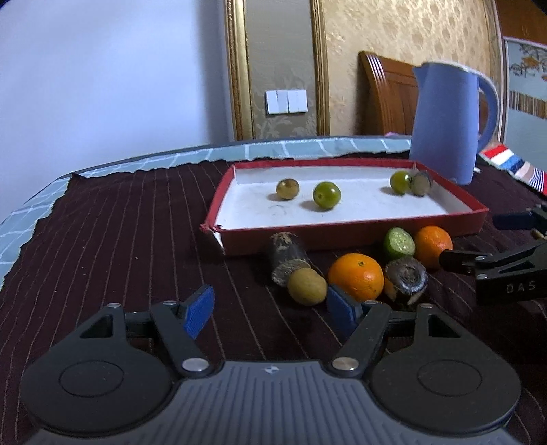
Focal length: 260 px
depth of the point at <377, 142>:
616 mm
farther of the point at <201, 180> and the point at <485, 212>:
The point at <201, 180>
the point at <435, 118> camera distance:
367 mm
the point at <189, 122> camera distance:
886 mm
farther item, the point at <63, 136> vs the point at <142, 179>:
The point at <63, 136>
